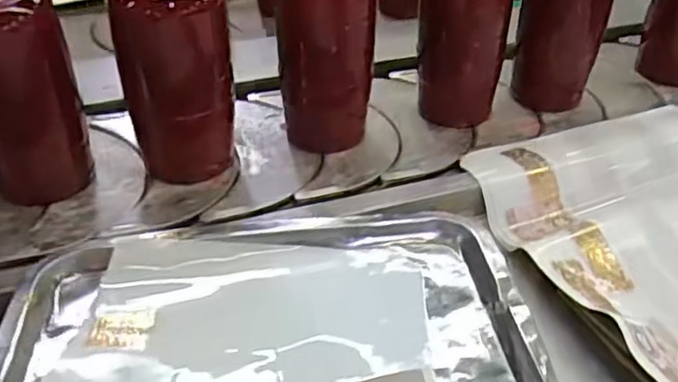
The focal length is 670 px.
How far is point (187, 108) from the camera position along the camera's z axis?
539mm

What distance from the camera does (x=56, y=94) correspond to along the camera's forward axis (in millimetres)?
518

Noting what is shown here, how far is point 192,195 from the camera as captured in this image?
0.564m

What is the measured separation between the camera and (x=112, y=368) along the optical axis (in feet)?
1.283

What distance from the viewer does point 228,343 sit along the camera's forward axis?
40.9 cm

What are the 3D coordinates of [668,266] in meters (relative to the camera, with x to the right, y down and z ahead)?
(0.262, 0.060, 0.514)

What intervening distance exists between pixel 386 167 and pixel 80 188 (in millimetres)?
255

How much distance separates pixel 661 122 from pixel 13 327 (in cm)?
57.9

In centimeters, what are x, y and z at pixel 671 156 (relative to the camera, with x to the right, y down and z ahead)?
(31.8, -3.3, 61.9)

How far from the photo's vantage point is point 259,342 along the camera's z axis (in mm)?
410

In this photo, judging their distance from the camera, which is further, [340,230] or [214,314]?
[340,230]

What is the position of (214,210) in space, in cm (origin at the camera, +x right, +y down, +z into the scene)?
(-9.8, 1.6, 54.2)

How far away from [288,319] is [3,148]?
0.265 meters

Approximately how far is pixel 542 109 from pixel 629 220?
7.08 inches

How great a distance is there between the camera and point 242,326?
0.420m

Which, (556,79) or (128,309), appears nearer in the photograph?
(128,309)

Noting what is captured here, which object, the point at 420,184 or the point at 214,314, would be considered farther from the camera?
the point at 420,184

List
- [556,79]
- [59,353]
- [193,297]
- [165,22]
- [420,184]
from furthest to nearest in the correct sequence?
1. [556,79]
2. [420,184]
3. [165,22]
4. [193,297]
5. [59,353]

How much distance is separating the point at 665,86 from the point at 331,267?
0.499m

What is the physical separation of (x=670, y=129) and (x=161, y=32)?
47.8 cm

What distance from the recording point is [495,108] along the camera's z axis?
691 millimetres

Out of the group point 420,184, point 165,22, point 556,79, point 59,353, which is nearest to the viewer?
point 59,353

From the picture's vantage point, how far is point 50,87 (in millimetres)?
513
